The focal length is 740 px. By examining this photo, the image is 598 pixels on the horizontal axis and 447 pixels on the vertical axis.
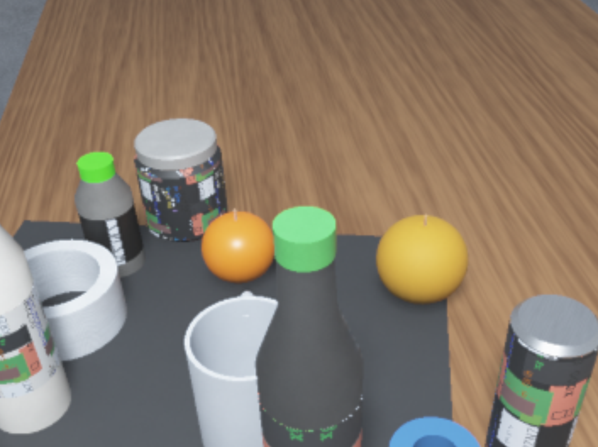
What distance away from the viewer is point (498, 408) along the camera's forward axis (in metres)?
0.470

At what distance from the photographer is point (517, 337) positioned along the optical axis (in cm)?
42.9

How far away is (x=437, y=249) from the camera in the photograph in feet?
1.975

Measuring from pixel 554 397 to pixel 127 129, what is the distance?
652 millimetres

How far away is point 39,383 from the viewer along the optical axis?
526 millimetres

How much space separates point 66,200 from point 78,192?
0.160 meters

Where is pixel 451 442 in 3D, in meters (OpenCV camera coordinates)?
(0.105, 0.151, 0.502)

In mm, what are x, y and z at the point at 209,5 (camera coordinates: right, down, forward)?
(-152, -367, 1276)

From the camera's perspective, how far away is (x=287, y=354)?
0.377m

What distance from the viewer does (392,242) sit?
0.617 m

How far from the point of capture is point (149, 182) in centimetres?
69.2

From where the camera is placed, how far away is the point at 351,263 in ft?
2.282

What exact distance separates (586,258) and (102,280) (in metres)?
0.440

